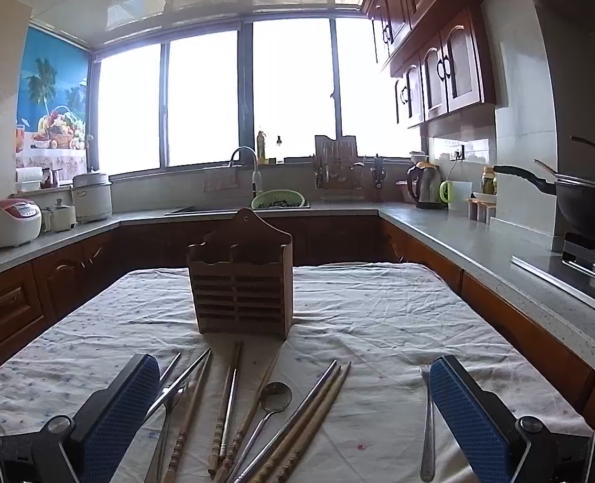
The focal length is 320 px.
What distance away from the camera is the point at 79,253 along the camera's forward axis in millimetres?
1269

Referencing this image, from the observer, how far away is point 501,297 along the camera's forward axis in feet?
1.664

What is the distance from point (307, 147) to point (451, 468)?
87.46 inches

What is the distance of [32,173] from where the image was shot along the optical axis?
4.728 feet

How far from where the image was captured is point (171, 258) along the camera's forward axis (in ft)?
5.451

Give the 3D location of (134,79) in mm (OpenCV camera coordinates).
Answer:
(-1320, -1350, 2167)

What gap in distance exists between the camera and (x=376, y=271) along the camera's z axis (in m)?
0.747

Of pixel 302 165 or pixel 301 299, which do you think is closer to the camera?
pixel 301 299

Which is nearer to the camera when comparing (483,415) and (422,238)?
(483,415)

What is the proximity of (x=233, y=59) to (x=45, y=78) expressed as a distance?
143.2 centimetres

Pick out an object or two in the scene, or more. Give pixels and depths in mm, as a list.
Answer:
- spoon (257,429): 271 mm
- wooden holder (242,292): 453 mm
- chopsticks (302,439): 257 mm
- table (391,321): 489 mm

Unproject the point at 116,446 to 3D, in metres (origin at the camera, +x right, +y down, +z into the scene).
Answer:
(-0.049, 0.055, 0.064)

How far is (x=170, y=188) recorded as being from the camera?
2160 millimetres

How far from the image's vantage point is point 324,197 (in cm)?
201.0

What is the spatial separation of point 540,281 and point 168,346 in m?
0.651

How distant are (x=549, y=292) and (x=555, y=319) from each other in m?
0.099

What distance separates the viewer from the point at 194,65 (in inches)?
85.29

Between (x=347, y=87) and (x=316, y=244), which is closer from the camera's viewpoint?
(x=316, y=244)
